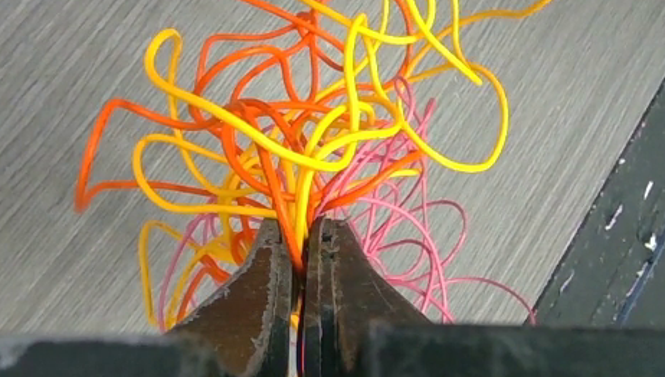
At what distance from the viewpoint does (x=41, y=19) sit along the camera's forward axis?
265 mm

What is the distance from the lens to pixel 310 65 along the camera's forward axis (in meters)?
0.31

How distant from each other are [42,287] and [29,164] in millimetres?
53

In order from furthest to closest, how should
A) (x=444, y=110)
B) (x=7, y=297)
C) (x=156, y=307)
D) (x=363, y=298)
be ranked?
(x=444, y=110) > (x=156, y=307) > (x=7, y=297) > (x=363, y=298)

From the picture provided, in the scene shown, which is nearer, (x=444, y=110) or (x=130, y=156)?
(x=130, y=156)

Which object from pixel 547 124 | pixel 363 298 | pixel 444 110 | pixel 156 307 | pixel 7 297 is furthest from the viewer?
pixel 547 124

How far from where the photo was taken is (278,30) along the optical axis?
304 mm

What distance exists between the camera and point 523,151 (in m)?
0.37

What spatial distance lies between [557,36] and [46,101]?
0.29 meters

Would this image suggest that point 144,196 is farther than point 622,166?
No

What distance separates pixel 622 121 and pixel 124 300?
0.32 meters

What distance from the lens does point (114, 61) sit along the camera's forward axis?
0.911ft

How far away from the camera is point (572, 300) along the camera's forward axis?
386 mm

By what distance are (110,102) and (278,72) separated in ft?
0.27

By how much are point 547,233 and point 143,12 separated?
0.858 feet

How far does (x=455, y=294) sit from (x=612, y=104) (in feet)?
0.54

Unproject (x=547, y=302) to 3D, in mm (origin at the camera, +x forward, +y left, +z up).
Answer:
(379, -129, -68)

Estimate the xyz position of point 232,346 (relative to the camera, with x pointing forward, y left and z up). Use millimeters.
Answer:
(74, 12, -18)

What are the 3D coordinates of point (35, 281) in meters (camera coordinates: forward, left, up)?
(0.268, 0.129, -0.040)

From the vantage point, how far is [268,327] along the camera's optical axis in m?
0.08

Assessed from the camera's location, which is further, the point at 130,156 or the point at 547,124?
the point at 547,124

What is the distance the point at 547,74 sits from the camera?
376 millimetres

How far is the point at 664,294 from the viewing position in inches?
16.26
